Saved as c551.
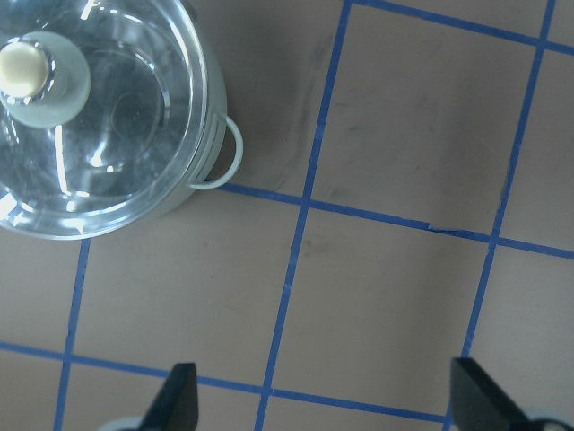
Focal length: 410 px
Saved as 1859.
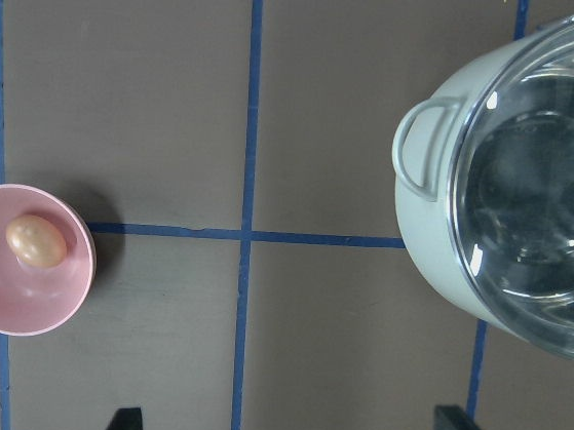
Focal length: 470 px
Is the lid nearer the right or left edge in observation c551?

Left.

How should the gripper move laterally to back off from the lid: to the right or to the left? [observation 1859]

Left.

